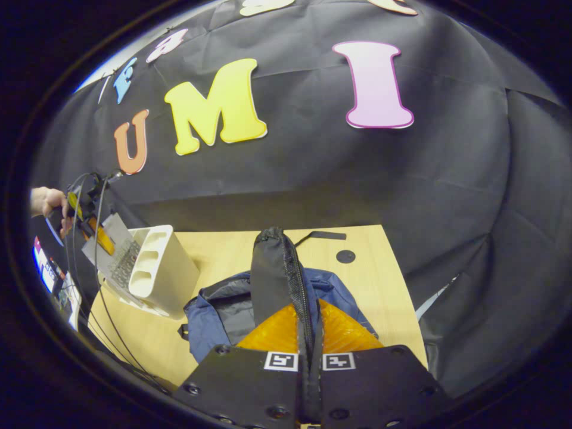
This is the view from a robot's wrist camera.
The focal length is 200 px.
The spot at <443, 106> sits 304 millimetres from the camera.
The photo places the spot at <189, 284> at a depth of 503 millimetres.
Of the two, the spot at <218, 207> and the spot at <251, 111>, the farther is the spot at <218, 207>.
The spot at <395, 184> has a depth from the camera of 496 millimetres.
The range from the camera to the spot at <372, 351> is 59 millimetres.
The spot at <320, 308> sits 119 millimetres from the camera.
